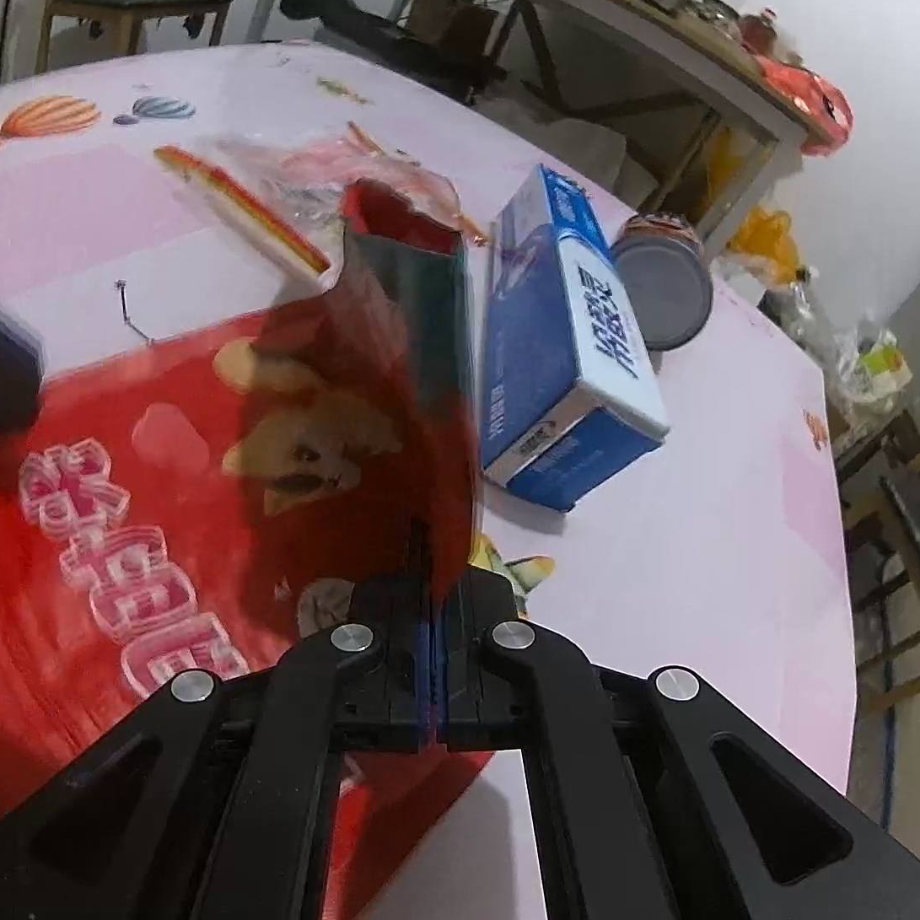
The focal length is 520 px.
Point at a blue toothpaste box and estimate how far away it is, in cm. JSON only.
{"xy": [571, 407], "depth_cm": 13.3}
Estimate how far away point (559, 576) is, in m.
0.151
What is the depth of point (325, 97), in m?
0.366
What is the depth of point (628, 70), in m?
1.354
